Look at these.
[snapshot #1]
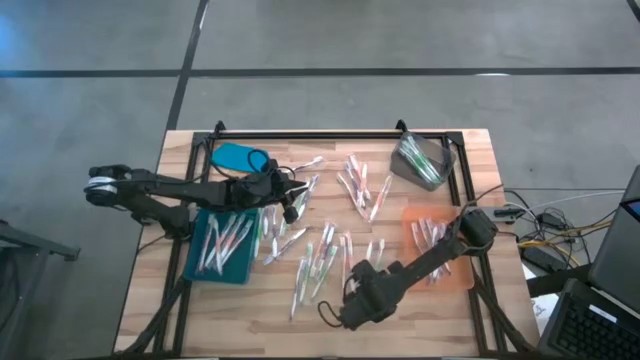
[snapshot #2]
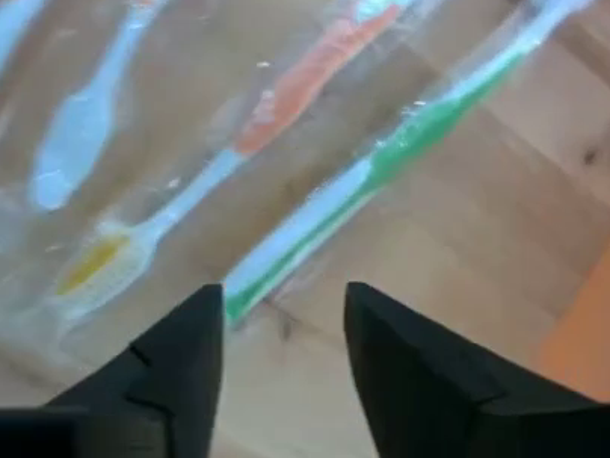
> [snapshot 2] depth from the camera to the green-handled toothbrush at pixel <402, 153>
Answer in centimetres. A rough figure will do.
16 cm
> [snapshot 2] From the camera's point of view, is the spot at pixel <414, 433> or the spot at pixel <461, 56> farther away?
the spot at pixel <461, 56>
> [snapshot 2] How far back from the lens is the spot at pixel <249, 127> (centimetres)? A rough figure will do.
14 cm
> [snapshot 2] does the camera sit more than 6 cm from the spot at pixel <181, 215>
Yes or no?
yes
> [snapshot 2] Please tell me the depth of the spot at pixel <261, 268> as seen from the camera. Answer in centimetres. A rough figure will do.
15 cm
